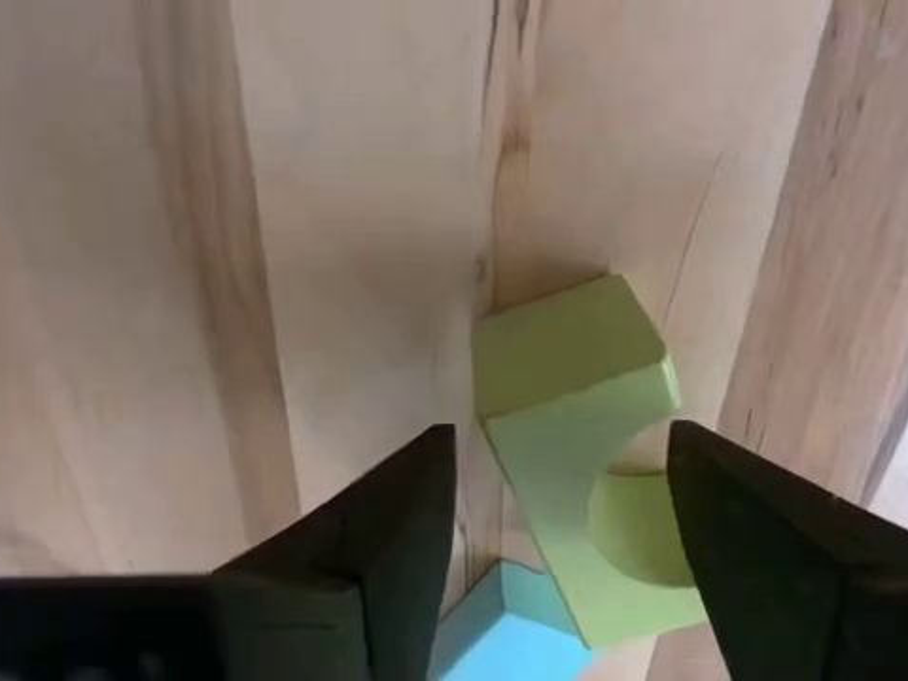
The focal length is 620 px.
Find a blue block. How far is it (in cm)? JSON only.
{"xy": [511, 625], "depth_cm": 13.9}
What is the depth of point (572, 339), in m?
0.099
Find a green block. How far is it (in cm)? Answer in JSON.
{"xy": [577, 454], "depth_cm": 9.4}
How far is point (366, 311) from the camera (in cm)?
11.1
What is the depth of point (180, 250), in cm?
10.2
